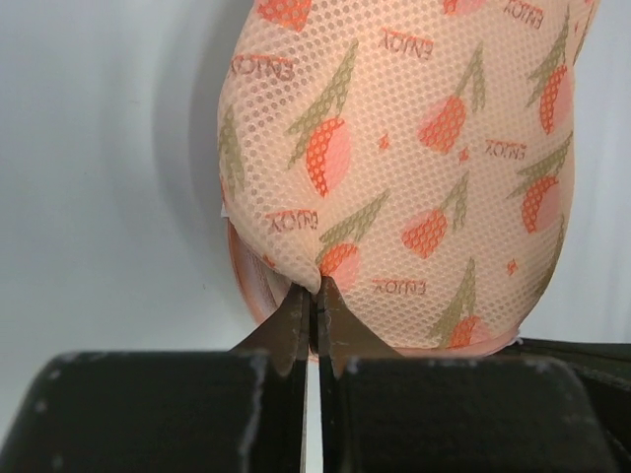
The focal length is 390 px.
depth of the spot at pixel (x=67, y=179)
Options: 8.7 centimetres | 12.8 centimetres
12.8 centimetres
Which one is closer to the lens, the spot at pixel (x=503, y=304) or the spot at pixel (x=27, y=44), in this image?
Options: the spot at pixel (x=503, y=304) | the spot at pixel (x=27, y=44)
the spot at pixel (x=27, y=44)
Tell me how far into the scene the spot at pixel (x=579, y=77) sits, measured from the camera.
Options: 28.5 centimetres | 53.8 centimetres | 192.1 centimetres | 101.7 centimetres
28.5 centimetres
I need to know which of the spot at pixel (x=163, y=213) and the spot at pixel (x=46, y=400) is farther from the camera.
Options: the spot at pixel (x=163, y=213) | the spot at pixel (x=46, y=400)
the spot at pixel (x=163, y=213)
Let me check the distance from the spot at pixel (x=27, y=44) to the spot at pixel (x=46, y=400).
Options: 44.5 centimetres | 13.2 centimetres | 7.2 centimetres | 24.2 centimetres
13.2 centimetres
Depth to the spot at pixel (x=306, y=28), please.
Options: 21.6 centimetres | 7.9 centimetres | 13.1 centimetres | 35.7 centimetres
13.1 centimetres
